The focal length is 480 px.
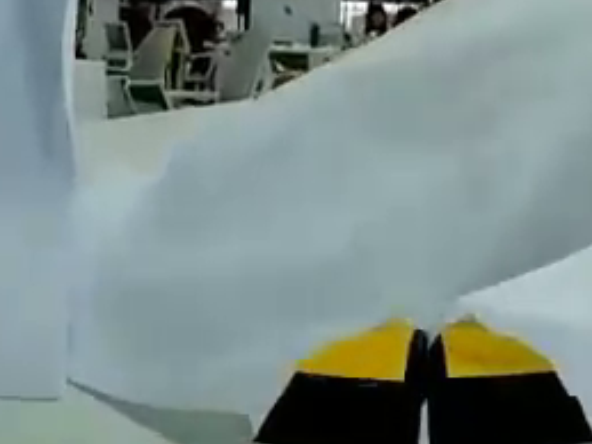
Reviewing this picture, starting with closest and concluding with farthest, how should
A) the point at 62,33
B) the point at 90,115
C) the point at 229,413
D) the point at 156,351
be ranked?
the point at 229,413 → the point at 156,351 → the point at 62,33 → the point at 90,115

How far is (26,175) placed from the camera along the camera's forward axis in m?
0.259

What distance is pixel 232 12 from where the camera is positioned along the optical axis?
522.6cm

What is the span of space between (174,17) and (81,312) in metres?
4.650

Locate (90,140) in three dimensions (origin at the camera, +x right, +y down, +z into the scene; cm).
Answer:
(-26.6, -8.6, 57.0)

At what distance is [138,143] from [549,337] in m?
0.504

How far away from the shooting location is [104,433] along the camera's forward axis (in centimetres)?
15.7

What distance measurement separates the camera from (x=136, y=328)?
8.54 inches

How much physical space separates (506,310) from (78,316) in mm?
214

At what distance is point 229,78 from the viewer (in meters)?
2.285

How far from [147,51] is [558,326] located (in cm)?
324.6

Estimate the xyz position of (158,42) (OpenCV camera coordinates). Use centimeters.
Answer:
(-96.9, -112.8, 299.6)

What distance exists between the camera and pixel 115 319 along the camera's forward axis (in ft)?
0.728

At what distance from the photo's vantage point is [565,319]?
8.34 inches

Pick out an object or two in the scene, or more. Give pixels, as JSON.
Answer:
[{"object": "white sheet", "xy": [401, 172]}]

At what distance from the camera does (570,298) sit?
228 millimetres

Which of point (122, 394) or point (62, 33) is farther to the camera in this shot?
point (62, 33)

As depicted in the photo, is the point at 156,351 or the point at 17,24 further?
the point at 17,24
